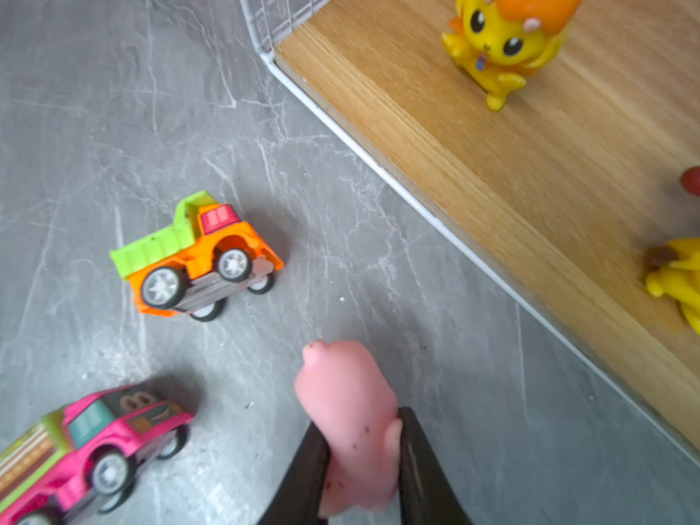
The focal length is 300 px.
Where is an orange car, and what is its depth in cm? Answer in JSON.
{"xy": [204, 259], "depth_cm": 9.8}
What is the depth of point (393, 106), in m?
0.132
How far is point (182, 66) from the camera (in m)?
0.141
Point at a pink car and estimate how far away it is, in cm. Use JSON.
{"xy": [66, 471], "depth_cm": 8.6}
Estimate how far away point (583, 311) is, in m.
0.121
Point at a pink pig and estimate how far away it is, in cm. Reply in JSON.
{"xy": [346, 396], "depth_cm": 8.4}
